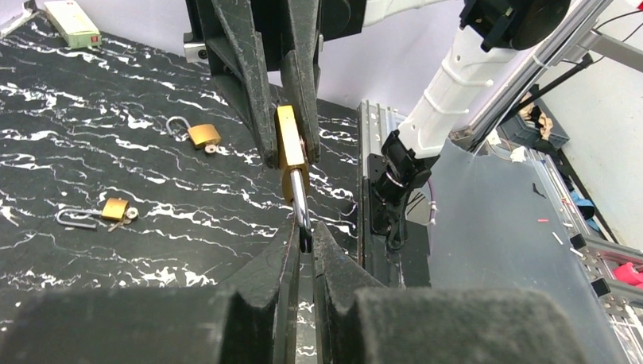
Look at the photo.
Measured from the camera, the spot at column 485, row 284 is 62 cm away.
The spot at column 48, row 203 is at a depth of 45 cm.
In camera coordinates, the spot at column 564, row 60 has a depth of 72 cm.
